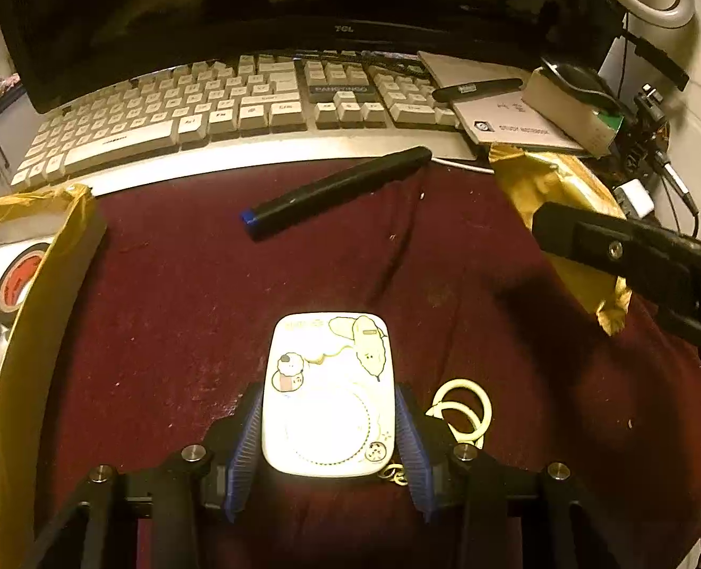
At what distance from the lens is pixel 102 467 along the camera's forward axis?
5.8 centimetres

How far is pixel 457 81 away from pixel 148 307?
29.6 centimetres

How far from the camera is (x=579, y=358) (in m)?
0.146

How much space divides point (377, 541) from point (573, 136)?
0.347 metres

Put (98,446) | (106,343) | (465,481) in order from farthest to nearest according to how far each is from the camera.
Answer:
1. (106,343)
2. (98,446)
3. (465,481)

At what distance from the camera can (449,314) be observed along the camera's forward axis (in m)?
0.151

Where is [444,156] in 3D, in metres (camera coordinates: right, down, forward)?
(0.073, -0.100, 0.234)

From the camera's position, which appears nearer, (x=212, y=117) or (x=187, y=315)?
(x=187, y=315)

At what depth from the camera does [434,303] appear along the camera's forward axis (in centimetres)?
15.4

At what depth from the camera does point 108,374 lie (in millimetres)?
116

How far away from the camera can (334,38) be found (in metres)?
0.254

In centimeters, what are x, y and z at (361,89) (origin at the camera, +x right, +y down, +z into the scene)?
(1.2, -16.6, 24.4)

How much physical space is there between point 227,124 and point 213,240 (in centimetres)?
10.0

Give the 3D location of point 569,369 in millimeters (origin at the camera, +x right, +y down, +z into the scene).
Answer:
(116, 42, 142)

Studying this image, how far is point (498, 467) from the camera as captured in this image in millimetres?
68

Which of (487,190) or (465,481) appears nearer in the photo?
(465,481)

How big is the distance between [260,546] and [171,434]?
0.188 ft

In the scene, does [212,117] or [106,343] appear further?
[212,117]

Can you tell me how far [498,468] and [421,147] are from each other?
0.211 meters

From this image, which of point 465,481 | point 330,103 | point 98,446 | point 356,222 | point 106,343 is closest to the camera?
point 465,481

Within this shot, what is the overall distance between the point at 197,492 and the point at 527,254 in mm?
201

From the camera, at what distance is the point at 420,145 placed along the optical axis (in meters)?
0.234

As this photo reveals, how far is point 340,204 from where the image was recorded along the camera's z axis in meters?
0.187
